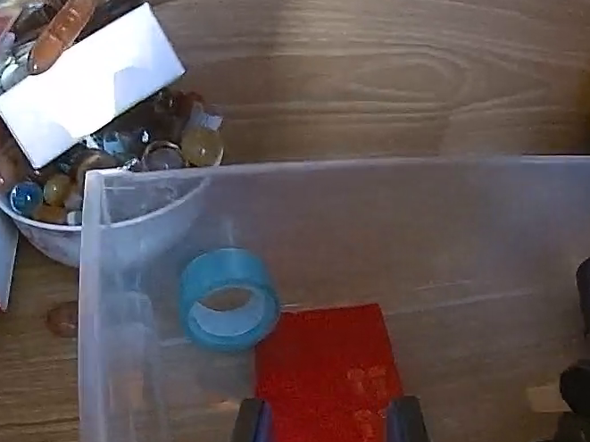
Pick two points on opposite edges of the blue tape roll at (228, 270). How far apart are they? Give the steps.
Physical span ≈ 4.1 cm
Edge pixels: (220, 249), (237, 350)
Span in the image = √((237 − 220)² + (350 − 249)²) = 102 px
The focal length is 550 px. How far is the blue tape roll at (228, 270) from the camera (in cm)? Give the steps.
Distance = focal length × physical span / span in the image = 550 × 4.1 / 102 = 22.1 cm
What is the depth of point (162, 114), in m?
0.24
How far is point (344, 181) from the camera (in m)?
0.21
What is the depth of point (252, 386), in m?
0.21
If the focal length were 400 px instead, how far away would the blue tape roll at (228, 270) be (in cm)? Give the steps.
Distance = focal length × physical span / span in the image = 400 × 4.1 / 102 = 16.1 cm
